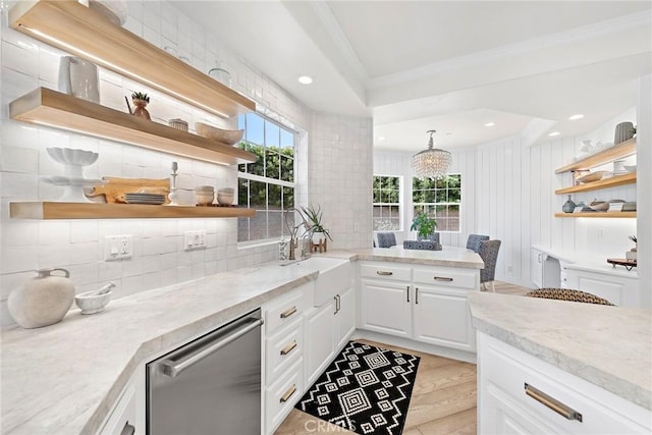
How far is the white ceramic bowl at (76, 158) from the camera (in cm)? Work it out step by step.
Endpoints: (47, 151), (98, 157)
Actual size ≈ 20.0 cm
Size in pixels = √((98 − 47)² + (157 − 151)²) = 51 px
Focal length ≈ 280 px
Depth = focal length × actual size / size in pixels = 280 × 20.0 / 51 = 109.8 cm
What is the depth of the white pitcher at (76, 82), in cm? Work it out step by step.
Endpoints: (61, 56), (99, 103)
Actual size ≈ 23.8 cm
Size in pixels = √((99 − 61)² + (103 − 56)²) = 60 px
Depth = focal length × actual size / size in pixels = 280 × 23.8 / 60 = 111.1 cm
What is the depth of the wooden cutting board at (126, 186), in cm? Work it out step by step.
Endpoints: (90, 189), (170, 189)
Actual size ≈ 37.2 cm
Size in pixels = 170 − 90 = 80 px
Depth = focal length × actual size / size in pixels = 280 × 37.2 / 80 = 130.2 cm
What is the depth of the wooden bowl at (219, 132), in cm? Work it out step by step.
Endpoints: (194, 128), (243, 136)
Actual size ≈ 30.3 cm
Size in pixels = √((243 − 194)² + (136 − 128)²) = 50 px
Depth = focal length × actual size / size in pixels = 280 × 30.3 / 50 = 169.7 cm
